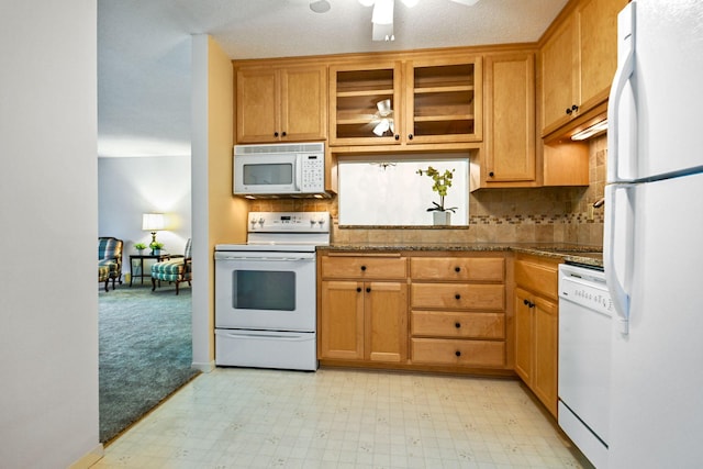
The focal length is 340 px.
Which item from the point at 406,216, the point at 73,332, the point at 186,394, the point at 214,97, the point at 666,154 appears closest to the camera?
the point at 666,154

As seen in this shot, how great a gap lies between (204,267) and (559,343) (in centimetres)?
222

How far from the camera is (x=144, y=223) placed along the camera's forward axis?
6.00 meters

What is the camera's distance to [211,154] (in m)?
2.42

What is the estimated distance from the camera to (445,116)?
8.41 feet

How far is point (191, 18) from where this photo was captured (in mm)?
2203

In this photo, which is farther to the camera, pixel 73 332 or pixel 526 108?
pixel 526 108

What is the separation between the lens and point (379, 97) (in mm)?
2729

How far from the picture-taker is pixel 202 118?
239 cm

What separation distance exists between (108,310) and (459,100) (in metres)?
4.61

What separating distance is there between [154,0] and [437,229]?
2.51 m

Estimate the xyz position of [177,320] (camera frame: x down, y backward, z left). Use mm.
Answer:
(952, -3734, 1934)

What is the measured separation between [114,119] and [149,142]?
1.10 metres

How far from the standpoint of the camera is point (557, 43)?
215cm

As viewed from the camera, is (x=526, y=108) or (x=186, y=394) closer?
(x=186, y=394)

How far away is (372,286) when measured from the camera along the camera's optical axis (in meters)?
2.36

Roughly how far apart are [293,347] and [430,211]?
5.05 ft

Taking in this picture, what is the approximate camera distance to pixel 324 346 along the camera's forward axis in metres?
2.41

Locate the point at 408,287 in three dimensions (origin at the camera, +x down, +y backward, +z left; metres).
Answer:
(0.37, -2.33, -0.39)

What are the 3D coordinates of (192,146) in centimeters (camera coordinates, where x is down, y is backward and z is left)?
(-63, -239, 113)

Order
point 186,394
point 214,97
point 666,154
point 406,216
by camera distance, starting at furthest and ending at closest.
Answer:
point 406,216
point 214,97
point 186,394
point 666,154

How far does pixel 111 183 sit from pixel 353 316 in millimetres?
6321
